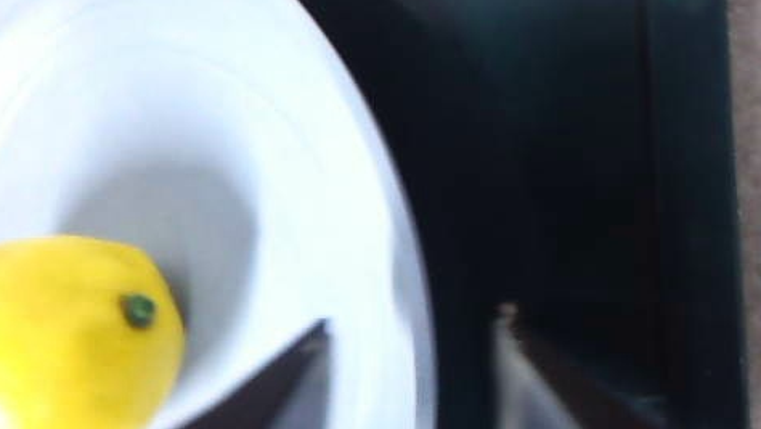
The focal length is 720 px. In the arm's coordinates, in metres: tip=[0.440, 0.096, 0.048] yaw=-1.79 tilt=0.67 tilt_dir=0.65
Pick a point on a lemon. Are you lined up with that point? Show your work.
Lemon: at (26, 352)
Going straight down, the gripper lands at: (428, 368)
Error right in the picture ≈ -0.069 m
Error up in the picture ≈ 0.000 m
Picture right, in the arm's axes = (cos(yaw), sin(yaw)) = (cos(-1.79), sin(-1.79)) = (-0.217, -0.976)
Picture up, in the arm's axes = (-sin(yaw), cos(yaw)) = (0.976, -0.217)
Move = error right · picture right + error up · picture up = -0.069 · (-0.217, -0.976) + 0.000 · (0.976, -0.217) = (0.015, 0.067) m
New position = tip + move = (0.440, 0.096) + (0.015, 0.067) = (0.455, 0.163) m
Distance to move = √(0.015² + 0.067²) = 0.069 m
Lined up (within 0.02 m)? 0.069 ≥ 0.02, so no
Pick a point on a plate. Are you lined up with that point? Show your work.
Plate: at (130, 103)
Going straight down, the gripper lands at: (428, 368)
Error right in the picture ≈ -0.089 m
Error up in the picture ≈ 0.053 m
Picture right, in the arm's axes = (cos(yaw), sin(yaw)) = (cos(-1.79), sin(-1.79)) = (-0.217, -0.976)
Picture up, in the arm's axes = (-sin(yaw), cos(yaw)) = (0.976, -0.217)
Move = error right · picture right + error up · picture up = -0.089 · (-0.217, -0.976) + 0.053 · (0.976, -0.217) = (0.071, 0.075) m
New position = tip + move = (0.440, 0.096) + (0.071, 0.075) = (0.511, 0.171) m
Distance to move = √(0.071² + 0.075²) = 0.103 m
Lined up (within 0.02 m)? 0.103 ≥ 0.02, so no
